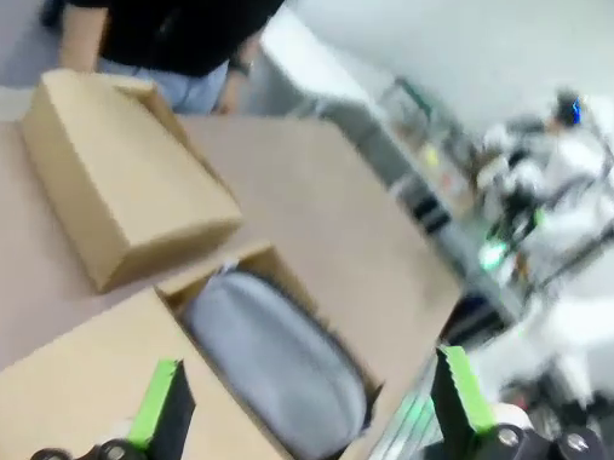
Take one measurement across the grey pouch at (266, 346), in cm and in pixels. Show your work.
True span ≈ 20.1 cm
Opposite edges: (207, 282), (352, 439)
Apparent span = √((352 − 207)² + (439 − 282)²) = 214 px
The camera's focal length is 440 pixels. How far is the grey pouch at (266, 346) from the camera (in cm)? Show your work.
Depth = focal length × true span / apparent span = 440 × 20.1 / 214 = 41.3 cm
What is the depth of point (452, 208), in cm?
187.8
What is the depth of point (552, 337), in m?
0.796
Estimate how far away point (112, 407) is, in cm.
27.9
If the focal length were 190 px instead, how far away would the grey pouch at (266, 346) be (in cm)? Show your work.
Depth = focal length × true span / apparent span = 190 × 20.1 / 214 = 17.8 cm
